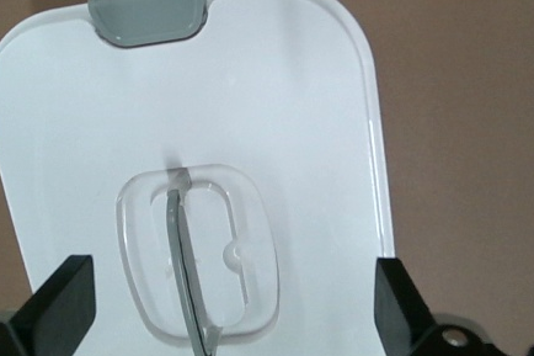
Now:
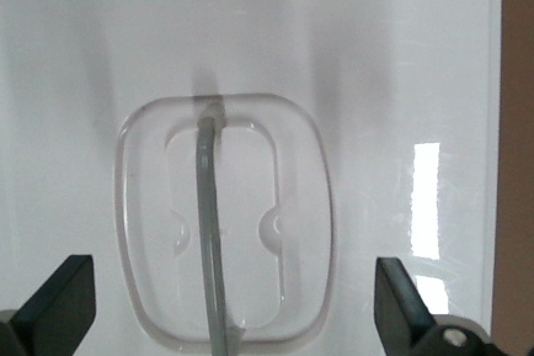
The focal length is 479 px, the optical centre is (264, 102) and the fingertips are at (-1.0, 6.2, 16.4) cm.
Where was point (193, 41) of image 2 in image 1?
[161, 132]
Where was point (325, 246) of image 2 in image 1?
[273, 266]
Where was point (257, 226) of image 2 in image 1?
[222, 254]
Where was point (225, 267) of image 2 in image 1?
[202, 285]
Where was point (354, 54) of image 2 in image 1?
[275, 133]
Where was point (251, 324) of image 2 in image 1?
[226, 323]
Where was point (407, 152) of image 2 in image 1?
[320, 196]
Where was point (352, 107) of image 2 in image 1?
[278, 169]
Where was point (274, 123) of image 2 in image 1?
[226, 183]
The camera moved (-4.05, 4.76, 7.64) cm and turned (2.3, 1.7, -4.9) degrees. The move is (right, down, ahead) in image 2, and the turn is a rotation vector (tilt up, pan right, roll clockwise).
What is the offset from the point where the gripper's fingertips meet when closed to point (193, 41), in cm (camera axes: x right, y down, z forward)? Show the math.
In image 1: (161, 132)
Lens distortion: small
Corrected for the turn = (161, 132) rotated by (-2.3, -1.7, 4.9) degrees = (143, 142)
Parallax in y = 142 - 41 = 101 px
Pixels from centre = 142 - 102 = 40 px
Depth = (focal length × move down - pixels from centre × move ahead) / parallax = (479 × 4.76 - 40 × 7.64) / 101 = (2280.04 - 305.6) / 101 = 1974.44 / 101 = 19.5 cm
Right of the camera = (x - centre x) × depth / focal length = (193 - 264) × 19.5 / 479 = -2.9 cm
Down from the camera = (y - centre y) × depth / focal length = (41 - 102) × 19.5 / 479 = -2.5 cm
Offset = (right, down, depth) - fingertips = (-2.9, -2.5, 19.5) - (-1.0, 6.2, 16.4) = (-1.9, -8.7, 3.1) cm
Between the fingers? no
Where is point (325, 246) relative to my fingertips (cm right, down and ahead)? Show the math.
In image 1: (273, 266)
Lens distortion: small
Corrected for the turn = (273, 266) rotated by (-2.3, -1.7, 4.9) degrees = (244, 287)
Parallax in x = 244 - 325 = -81 px
Pixels from centre = 244 - 264 = -20 px
Depth = (focal length × move right - pixels from centre × move ahead) / parallax = (479 × (-4.05) - (-20) × 7.64) / (-81) = (-1939.95 - (-152.8)) / (-81) = -1787.15 / (-81) = 22.1 cm
Right of the camera = (x - centre x) × depth / focal length = (325 - 264) × 22.1 / 479 = 2.8 cm
Down from the camera = (y - centre y) × depth / focal length = (246 - 102) × 22.1 / 479 = 6.6 cm
Offset = (right, down, depth) - fingertips = (2.8, 6.6, 22.1) - (-1.0, 6.2, 16.4) = (3.8, 0.4, 5.7) cm
Between the fingers? no
